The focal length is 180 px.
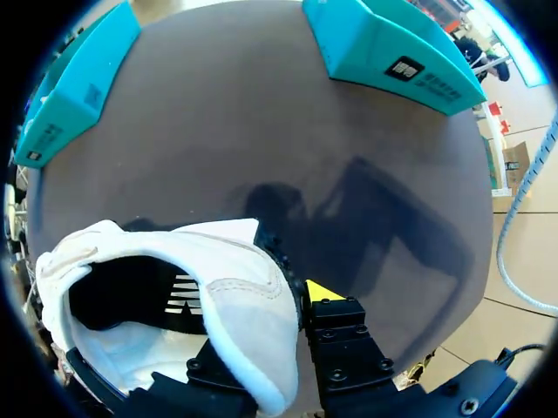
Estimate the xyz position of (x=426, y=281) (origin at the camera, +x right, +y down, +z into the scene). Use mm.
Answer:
(259, 129, 263)

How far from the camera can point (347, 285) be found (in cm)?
22.8

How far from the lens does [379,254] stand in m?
0.237

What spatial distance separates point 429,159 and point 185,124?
40.3 centimetres

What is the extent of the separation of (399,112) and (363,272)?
0.916 ft

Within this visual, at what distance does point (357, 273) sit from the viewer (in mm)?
231

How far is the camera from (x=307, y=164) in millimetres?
217

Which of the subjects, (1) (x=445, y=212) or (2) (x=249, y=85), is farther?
(1) (x=445, y=212)

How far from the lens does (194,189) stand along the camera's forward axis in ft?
0.626

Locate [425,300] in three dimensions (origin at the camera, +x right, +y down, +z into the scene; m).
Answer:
(0.267, 0.172, 0.265)

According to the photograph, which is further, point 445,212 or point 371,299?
point 445,212

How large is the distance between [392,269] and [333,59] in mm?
332

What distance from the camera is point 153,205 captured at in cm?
17.9

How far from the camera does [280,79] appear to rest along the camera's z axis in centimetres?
20.9

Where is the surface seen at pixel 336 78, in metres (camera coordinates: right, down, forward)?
(0.071, -0.212, 0.224)

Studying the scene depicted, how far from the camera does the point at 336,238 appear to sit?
0.224 metres

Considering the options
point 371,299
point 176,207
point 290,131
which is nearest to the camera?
point 176,207

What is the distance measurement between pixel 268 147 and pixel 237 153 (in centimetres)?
3.7

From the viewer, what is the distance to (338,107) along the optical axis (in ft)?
0.740

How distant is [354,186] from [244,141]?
150mm

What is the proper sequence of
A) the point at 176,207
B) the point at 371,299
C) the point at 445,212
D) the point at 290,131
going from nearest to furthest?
the point at 176,207
the point at 290,131
the point at 371,299
the point at 445,212

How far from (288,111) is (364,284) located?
25.7cm

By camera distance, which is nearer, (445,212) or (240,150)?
(240,150)
